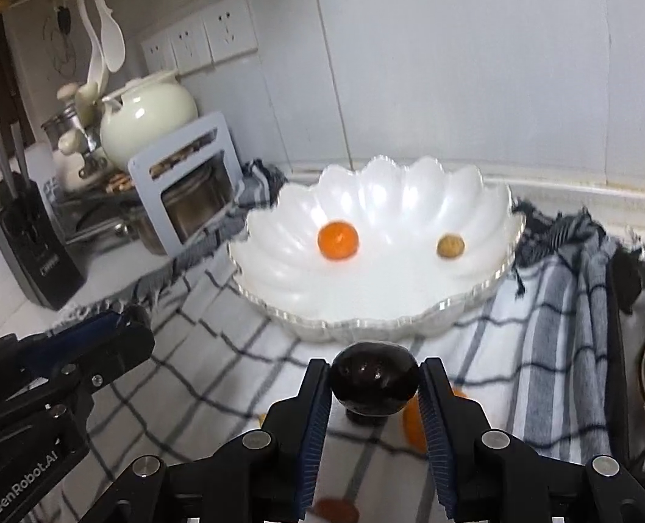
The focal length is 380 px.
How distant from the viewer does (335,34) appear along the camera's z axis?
0.401 m

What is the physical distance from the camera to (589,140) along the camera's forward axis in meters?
0.328

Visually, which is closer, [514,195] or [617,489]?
[617,489]

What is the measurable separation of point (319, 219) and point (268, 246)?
0.255 feet

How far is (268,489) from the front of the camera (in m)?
0.065

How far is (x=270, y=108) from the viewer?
0.513m

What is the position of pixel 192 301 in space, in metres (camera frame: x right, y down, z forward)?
(-0.152, 0.045, 0.420)

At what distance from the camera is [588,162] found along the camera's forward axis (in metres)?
0.343

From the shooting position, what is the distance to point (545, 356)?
236 mm

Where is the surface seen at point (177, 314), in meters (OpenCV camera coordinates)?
(-0.172, 0.061, 0.416)

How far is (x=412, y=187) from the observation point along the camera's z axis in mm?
439

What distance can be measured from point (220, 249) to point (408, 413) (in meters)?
0.326

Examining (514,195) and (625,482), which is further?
(514,195)

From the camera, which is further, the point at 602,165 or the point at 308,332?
the point at 602,165

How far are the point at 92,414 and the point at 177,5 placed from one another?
575 millimetres

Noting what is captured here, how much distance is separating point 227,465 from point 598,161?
17.95 inches

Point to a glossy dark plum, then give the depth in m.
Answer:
[375,380], 0.106 m

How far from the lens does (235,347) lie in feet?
1.144
